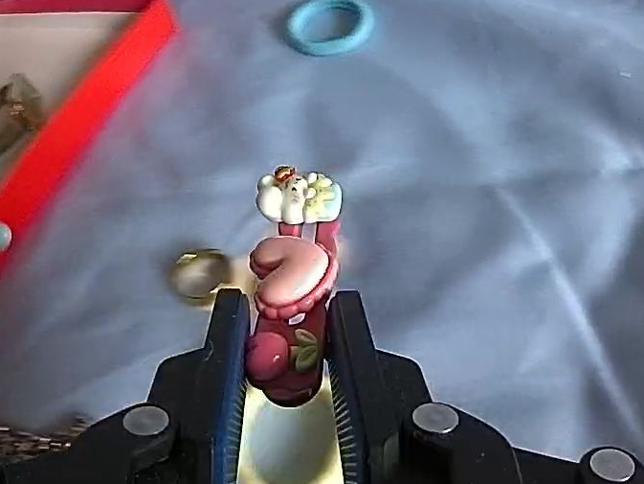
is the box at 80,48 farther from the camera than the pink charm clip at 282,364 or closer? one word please farther
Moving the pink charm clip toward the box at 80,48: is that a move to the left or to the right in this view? left
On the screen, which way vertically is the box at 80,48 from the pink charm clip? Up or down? up
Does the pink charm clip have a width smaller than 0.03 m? yep
